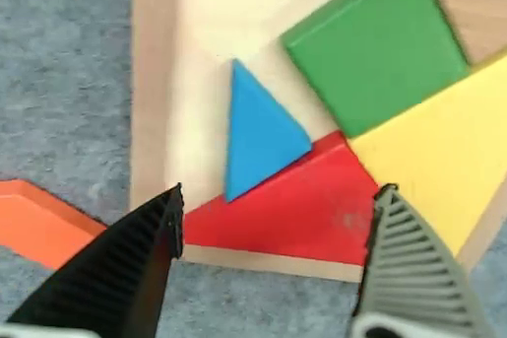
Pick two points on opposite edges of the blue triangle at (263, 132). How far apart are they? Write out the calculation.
Actual size ≈ 2.4 cm
Endpoints: (228, 130), (308, 135)
Size in the image = √((308 − 228)² + (135 − 130)²) = 80 px
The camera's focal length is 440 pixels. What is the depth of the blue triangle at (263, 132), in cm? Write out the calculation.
Distance = focal length × actual size ÷ size in the image = 440 × 2.4 ÷ 80 = 13.2 cm
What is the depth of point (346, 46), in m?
0.11
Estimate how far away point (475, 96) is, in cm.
12.0
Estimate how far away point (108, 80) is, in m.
0.13
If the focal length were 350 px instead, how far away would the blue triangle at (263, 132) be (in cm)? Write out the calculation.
Distance = focal length × actual size ÷ size in the image = 350 × 2.4 ÷ 80 = 10.5 cm
